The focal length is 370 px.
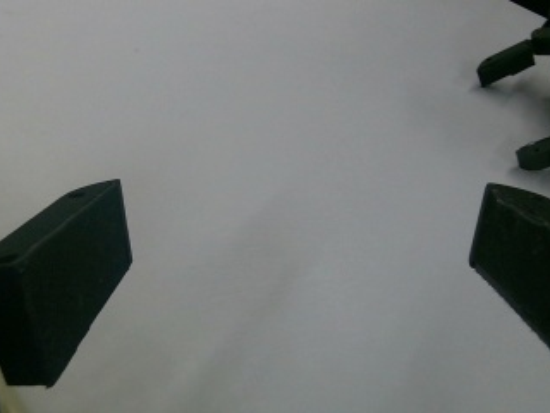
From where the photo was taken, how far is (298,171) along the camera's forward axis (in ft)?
0.808

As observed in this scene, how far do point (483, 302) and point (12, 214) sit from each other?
0.269 meters

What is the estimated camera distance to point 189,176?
23.3cm

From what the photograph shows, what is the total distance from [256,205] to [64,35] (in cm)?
21.5

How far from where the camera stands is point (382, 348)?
0.190m

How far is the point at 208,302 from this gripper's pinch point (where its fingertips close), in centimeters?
10.4

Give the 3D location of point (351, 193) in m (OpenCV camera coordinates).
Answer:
(0.050, -0.008, 0.242)

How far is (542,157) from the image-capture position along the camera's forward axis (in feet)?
0.815

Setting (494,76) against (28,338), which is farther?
(494,76)

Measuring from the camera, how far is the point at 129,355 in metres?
0.174

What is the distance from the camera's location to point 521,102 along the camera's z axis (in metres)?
0.315

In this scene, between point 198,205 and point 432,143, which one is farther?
point 432,143

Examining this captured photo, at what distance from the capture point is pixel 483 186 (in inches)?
10.08

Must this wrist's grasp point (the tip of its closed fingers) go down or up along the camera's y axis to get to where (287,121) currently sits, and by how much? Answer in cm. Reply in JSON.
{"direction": "up", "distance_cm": 6.4}

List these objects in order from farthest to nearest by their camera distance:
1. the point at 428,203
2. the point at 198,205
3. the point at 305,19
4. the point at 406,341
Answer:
the point at 305,19 → the point at 428,203 → the point at 198,205 → the point at 406,341

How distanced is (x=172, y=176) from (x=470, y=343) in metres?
0.194

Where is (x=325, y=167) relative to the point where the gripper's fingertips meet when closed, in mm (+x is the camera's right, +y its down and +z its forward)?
(24, -28, 139)

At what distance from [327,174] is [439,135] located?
10.1 cm

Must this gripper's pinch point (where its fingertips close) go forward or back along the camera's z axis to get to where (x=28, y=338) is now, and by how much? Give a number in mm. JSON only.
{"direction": "back", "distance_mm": 49}

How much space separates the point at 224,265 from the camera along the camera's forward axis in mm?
204

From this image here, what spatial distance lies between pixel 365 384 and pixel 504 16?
411 millimetres

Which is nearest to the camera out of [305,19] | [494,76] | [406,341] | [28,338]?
[28,338]

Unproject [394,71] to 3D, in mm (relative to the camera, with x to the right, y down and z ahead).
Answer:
(101, -115, 315)

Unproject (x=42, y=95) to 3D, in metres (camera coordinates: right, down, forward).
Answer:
(-0.159, -0.076, 0.255)

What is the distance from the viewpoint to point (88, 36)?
29.4 centimetres

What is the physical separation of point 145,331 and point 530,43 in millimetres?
336
